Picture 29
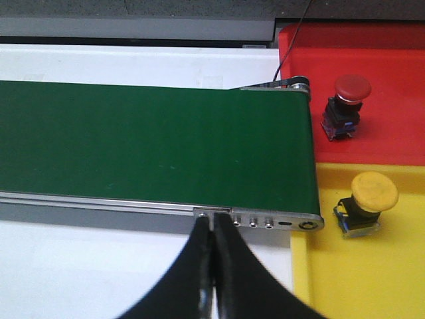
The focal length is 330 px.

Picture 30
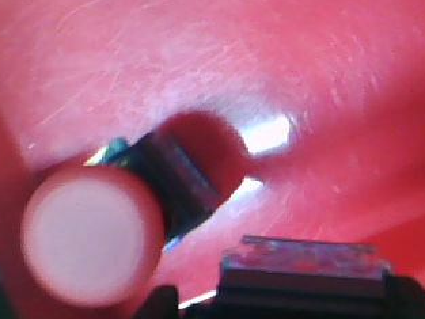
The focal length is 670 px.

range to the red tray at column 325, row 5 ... 23.9 cm
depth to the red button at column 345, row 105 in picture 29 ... 36.7 cm
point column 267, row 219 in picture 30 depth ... 25.2 cm
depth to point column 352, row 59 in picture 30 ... 23.9 cm
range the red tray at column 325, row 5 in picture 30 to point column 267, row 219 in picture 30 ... 8.2 cm
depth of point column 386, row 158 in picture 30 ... 24.1 cm
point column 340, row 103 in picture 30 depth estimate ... 24.2 cm
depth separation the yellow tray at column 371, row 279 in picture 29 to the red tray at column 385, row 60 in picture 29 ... 17.9 cm
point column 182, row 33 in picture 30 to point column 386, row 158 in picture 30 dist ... 8.8 cm
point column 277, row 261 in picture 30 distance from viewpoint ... 11.9 cm
